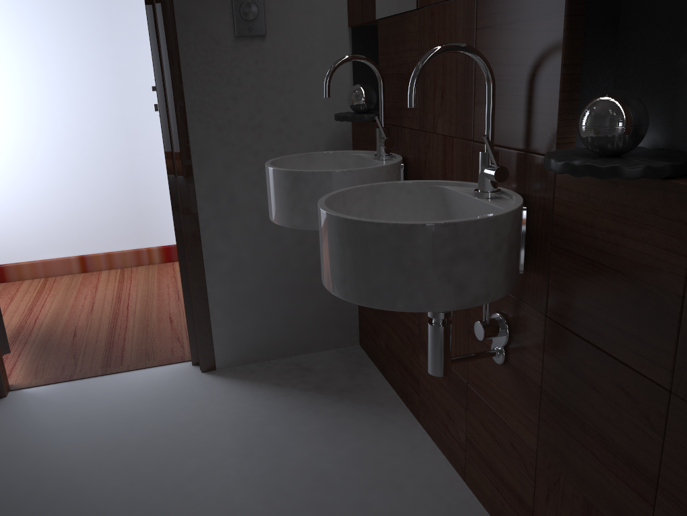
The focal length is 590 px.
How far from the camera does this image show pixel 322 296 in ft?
7.98

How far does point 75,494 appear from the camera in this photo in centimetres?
170

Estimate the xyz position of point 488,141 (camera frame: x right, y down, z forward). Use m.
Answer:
(0.29, -0.23, 1.18)

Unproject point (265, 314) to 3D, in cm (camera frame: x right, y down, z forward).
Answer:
(-31, 23, 238)

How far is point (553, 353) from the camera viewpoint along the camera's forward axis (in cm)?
119

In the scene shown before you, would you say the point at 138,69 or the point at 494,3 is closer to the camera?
the point at 494,3

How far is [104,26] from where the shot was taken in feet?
10.9

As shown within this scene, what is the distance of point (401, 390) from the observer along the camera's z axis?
2097mm

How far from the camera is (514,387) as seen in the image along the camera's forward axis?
135 centimetres

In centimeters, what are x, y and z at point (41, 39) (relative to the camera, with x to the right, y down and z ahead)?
(-165, -119, 326)

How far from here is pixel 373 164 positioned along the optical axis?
6.05ft

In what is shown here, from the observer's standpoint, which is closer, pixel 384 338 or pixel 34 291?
pixel 384 338

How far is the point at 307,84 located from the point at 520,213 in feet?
4.16

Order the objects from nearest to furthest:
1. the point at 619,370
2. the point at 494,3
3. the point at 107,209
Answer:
the point at 619,370, the point at 494,3, the point at 107,209

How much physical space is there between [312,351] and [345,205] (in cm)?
126

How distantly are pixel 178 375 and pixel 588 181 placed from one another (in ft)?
5.93

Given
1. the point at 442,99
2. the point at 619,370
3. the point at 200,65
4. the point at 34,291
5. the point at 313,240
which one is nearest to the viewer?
the point at 619,370

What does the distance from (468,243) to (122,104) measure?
2.98 meters

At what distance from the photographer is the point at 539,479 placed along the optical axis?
130 centimetres

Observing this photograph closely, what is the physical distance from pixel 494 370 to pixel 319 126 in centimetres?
120

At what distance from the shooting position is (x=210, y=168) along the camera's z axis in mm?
2161

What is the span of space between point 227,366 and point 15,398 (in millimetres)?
787

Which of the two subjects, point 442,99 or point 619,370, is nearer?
point 619,370
